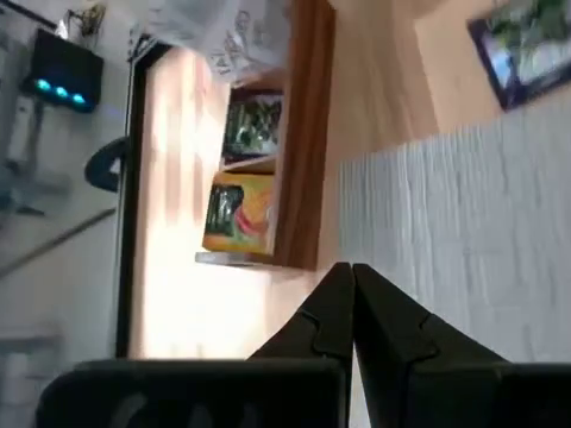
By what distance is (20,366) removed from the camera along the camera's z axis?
2.800 metres

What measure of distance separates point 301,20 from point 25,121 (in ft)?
12.800

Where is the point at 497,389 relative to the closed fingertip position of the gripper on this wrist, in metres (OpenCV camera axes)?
(0.000, -0.003, -0.072)

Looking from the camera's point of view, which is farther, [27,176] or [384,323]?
[27,176]

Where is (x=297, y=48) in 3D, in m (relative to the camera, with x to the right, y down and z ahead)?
(0.011, -0.135, 0.314)

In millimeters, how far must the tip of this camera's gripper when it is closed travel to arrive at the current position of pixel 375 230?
173

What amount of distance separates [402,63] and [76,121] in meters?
3.872

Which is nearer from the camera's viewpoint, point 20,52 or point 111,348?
point 111,348

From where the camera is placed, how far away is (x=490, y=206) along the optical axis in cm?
22.1

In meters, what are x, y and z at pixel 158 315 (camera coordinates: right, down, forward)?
(-0.141, 0.115, 0.447)

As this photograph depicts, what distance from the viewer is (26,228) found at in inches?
149.30

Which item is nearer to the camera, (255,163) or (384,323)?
(384,323)

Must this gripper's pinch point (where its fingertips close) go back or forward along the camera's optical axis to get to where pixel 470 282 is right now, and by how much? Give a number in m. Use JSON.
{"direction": "forward", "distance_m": 0.112}

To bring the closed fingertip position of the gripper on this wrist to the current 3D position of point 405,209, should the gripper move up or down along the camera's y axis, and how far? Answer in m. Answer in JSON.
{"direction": "up", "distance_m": 0.023}

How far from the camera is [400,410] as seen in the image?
0.207 ft

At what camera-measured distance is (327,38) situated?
1.120 feet

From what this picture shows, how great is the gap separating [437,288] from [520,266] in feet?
0.165

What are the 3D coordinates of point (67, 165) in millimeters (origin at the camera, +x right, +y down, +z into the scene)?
(-1846, -410, 3464)

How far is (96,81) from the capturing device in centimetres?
339.5

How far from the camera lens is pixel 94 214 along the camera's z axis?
288.5 cm

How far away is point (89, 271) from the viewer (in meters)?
2.716

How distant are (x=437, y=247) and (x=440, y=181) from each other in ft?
0.146

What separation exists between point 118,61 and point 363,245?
3568mm

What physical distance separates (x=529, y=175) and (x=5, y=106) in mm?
3868

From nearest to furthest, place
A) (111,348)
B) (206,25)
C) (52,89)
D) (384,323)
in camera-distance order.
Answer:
(384,323) → (206,25) → (111,348) → (52,89)

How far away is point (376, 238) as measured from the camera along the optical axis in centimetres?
27.2

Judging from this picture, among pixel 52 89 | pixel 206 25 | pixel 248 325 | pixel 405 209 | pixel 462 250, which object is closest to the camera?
pixel 462 250
